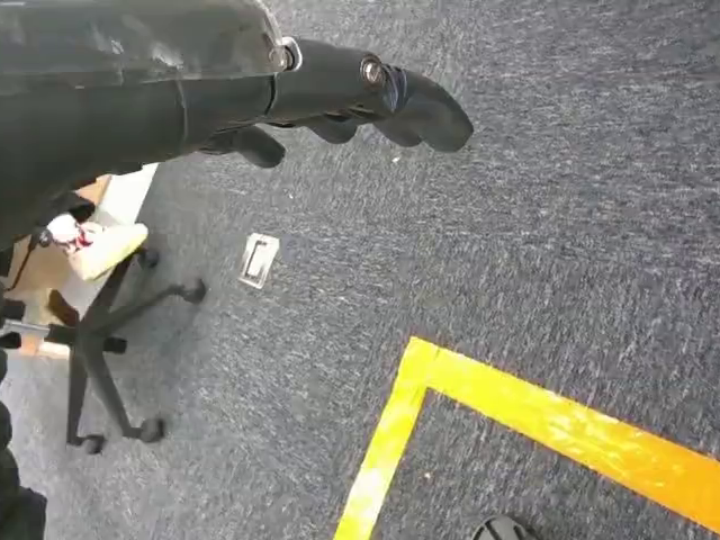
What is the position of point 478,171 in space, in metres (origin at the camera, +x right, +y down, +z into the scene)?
(0.161, -0.135, 0.666)

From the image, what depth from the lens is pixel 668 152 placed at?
0.52m

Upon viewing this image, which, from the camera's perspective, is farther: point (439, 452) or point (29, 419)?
point (29, 419)

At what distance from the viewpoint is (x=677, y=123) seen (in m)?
0.52

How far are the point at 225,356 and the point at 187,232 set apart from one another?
38.9cm

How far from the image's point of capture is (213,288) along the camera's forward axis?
103.9cm

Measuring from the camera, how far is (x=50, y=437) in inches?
54.59

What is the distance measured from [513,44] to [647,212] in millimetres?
321

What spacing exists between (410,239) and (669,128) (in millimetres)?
338

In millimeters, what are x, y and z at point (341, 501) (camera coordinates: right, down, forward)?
(-27, 320, 663)

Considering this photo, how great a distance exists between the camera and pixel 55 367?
149.9 centimetres

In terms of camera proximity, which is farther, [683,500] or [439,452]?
[439,452]

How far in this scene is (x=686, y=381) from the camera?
1.499 feet

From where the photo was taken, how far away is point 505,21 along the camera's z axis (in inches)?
27.91

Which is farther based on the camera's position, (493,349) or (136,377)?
(136,377)

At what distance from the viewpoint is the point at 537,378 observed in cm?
54.2

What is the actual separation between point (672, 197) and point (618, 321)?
5.50 inches

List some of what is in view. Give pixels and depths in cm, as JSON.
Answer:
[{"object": "yellow floor tape", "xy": [579, 432], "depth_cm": 50.1}]
